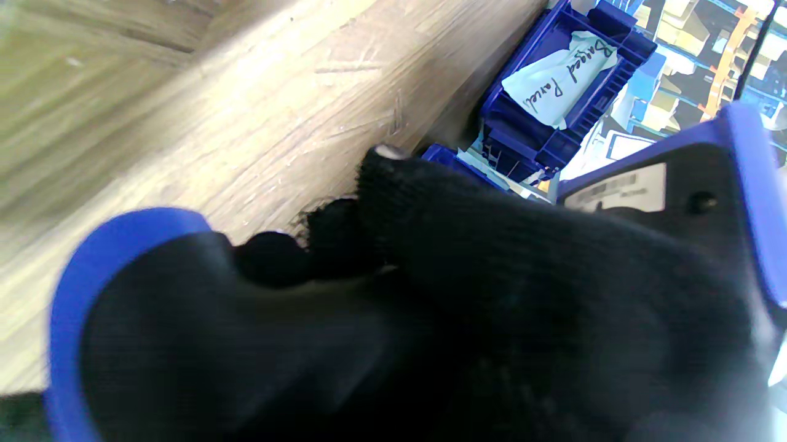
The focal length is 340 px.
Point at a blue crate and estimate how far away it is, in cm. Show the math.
Position in the image: (514, 146)
Opposite edges: (514, 55), (598, 119)
Apparent span = √((598 - 514)² + (119 - 55)²) = 106 px
True span ≈ 13.3 cm
Depth = focal length × true span / apparent span = 340 × 13.3 / 106 = 42.7 cm
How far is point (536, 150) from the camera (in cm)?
43.0
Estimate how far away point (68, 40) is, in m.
0.07
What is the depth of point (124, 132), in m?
0.09
